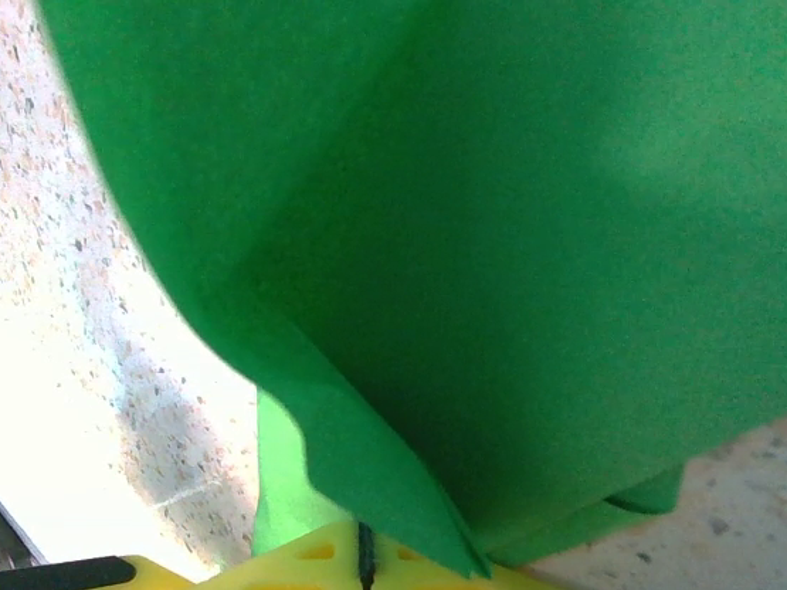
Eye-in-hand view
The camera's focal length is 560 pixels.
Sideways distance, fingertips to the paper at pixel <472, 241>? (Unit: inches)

right by 0.4 in

